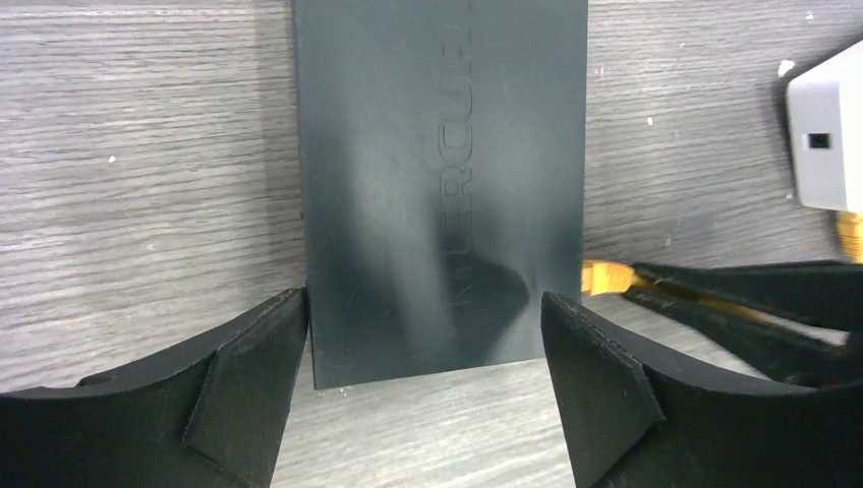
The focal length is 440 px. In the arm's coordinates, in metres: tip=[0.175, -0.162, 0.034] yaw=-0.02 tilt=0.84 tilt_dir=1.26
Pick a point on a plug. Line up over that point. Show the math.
Plug: pixel (825, 92)
Where the gripper would land: (423, 299)
Error right in the picture ~ 0.183 m
Error up in the picture ~ 0.082 m
Picture right, in the arm's axes = (cos(yaw), sin(yaw)) = (cos(-0.02), sin(-0.02)) = (1.000, -0.020)
Picture up, in the arm's axes = (-sin(yaw), cos(yaw)) = (0.020, 1.000)
Move = error right * picture right + error up * picture up = 0.183 * (1.000, -0.020) + 0.082 * (0.020, 1.000) = (0.185, 0.078) m
New position = tip + move = (0.175, -0.162) + (0.185, 0.078) = (0.360, -0.084) m
Length of the move = sqrt(0.185**2 + 0.078**2) = 0.201 m
Lined up before moving (within 0.02 m)? 0.201 >= 0.02, so no
